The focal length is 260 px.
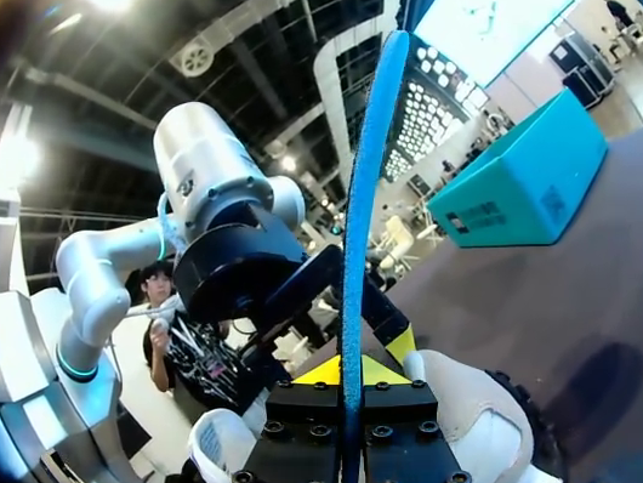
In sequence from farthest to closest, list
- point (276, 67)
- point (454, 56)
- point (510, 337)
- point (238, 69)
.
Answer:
point (276, 67) → point (238, 69) → point (454, 56) → point (510, 337)

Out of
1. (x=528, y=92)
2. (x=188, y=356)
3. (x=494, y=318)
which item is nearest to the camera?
(x=494, y=318)

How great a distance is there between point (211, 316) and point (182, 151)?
0.528 feet

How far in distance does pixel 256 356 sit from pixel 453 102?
7.043 m

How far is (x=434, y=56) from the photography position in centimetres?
456.4

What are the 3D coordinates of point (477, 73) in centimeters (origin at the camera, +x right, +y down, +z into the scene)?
(93.6, -111.6, 114.6)

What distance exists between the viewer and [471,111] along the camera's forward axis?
4960mm

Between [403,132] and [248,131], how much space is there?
425.9 cm

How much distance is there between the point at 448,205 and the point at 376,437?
1.657 ft

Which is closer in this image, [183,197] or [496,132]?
[183,197]

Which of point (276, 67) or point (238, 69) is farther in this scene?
point (276, 67)

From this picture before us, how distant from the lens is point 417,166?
6380mm

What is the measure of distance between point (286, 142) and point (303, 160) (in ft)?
2.991

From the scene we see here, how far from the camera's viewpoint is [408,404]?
0.212 feet

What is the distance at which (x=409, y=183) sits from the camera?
6.549 metres

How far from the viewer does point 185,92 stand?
160.42 inches

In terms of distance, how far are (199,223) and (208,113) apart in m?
0.141

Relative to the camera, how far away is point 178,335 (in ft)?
3.581

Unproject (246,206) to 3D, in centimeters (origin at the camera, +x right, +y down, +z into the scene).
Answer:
(-6.0, -2.8, 19.9)

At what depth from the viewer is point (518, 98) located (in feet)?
11.252

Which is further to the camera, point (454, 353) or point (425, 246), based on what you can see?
point (425, 246)

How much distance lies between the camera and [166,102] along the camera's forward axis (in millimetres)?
3986

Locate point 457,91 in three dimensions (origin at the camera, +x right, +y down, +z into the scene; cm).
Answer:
(319.5, -382.9, 487.7)
